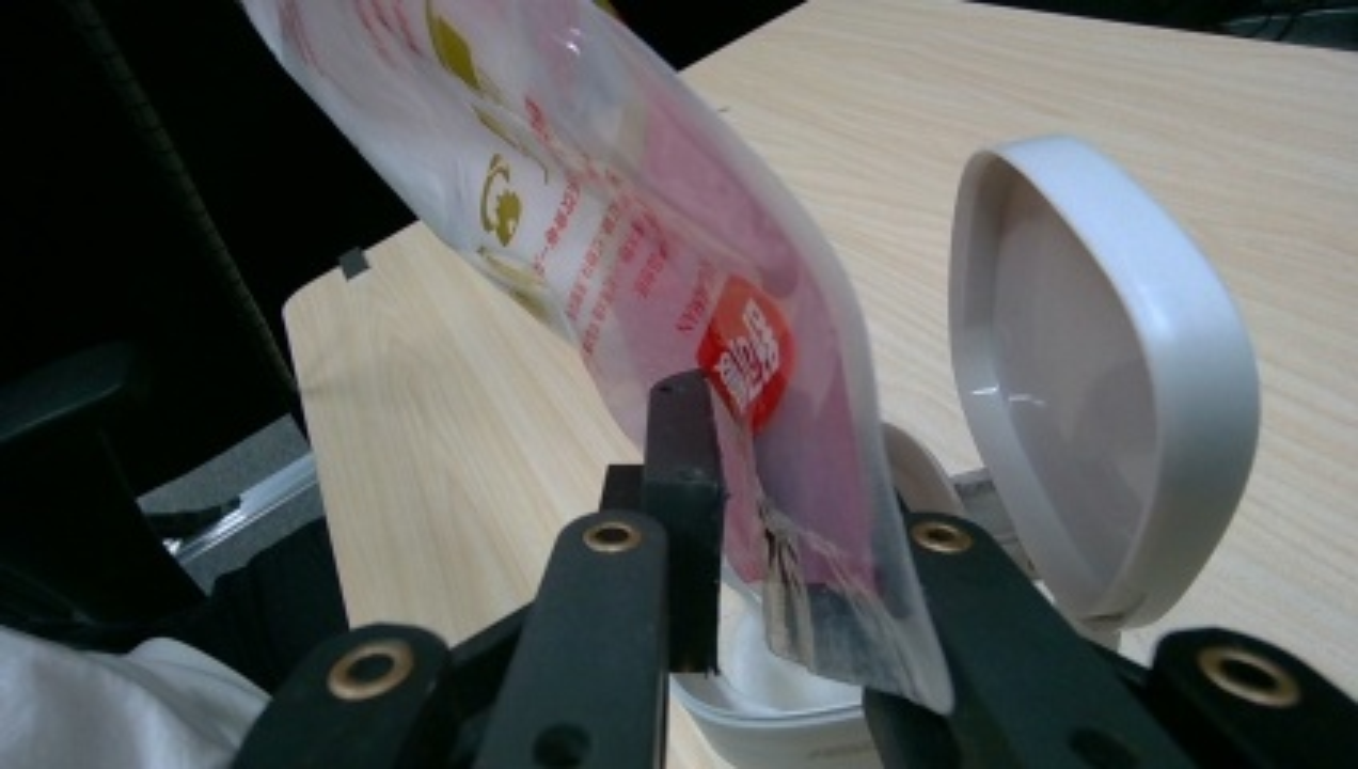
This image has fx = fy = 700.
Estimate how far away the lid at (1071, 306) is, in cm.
11.0
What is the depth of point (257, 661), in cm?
40.4
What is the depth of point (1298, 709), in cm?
5.4
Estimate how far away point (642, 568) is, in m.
0.069
